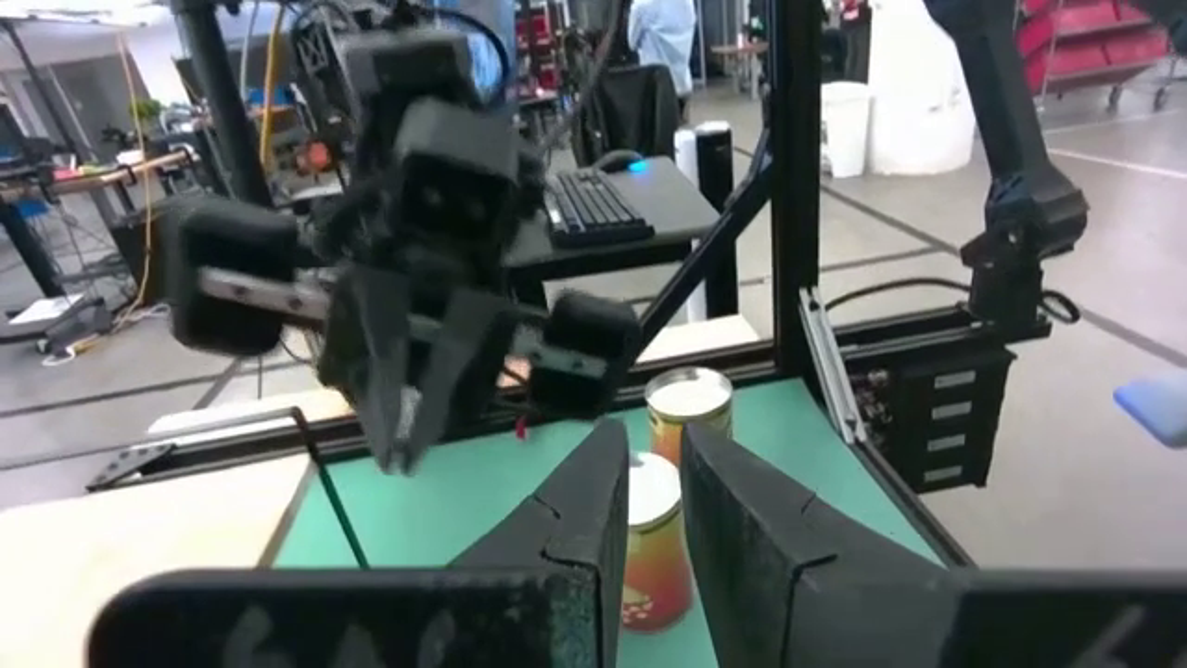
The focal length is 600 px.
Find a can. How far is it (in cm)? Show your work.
Pixel: (657, 578)
Edge pixels: (656, 455), (656, 629)
Size in pixels = 629 - 455 = 174 px
Real size ~ 11.4 cm
Distance = focal length * real size / size in pixels = 600 * 11.4 / 174 = 39.3 cm
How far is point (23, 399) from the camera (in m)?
2.851
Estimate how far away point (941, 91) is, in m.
3.935
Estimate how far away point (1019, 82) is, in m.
0.581
